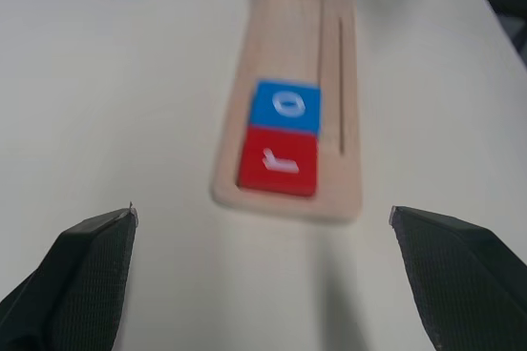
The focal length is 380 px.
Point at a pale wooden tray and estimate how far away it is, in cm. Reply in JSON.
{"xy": [302, 30], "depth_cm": 20.9}
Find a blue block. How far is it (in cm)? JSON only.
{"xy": [284, 104], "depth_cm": 16.4}
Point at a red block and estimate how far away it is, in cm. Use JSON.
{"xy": [278, 163], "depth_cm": 14.7}
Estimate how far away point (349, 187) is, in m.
0.15
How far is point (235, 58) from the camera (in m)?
0.20
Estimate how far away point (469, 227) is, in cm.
7.9
